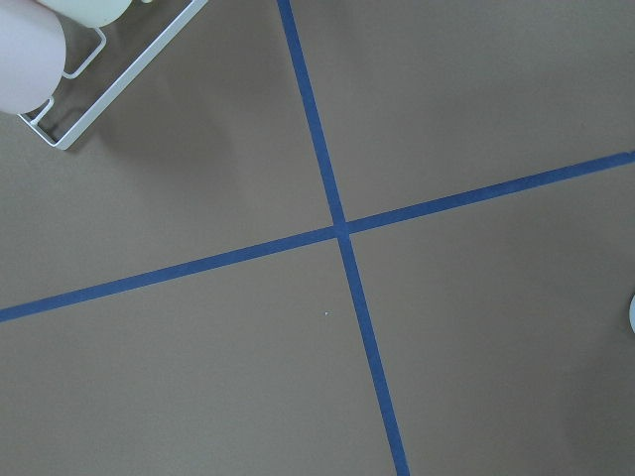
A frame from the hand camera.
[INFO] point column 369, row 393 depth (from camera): 369mm.
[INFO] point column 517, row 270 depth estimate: 366mm.
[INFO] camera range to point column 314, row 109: 375mm.
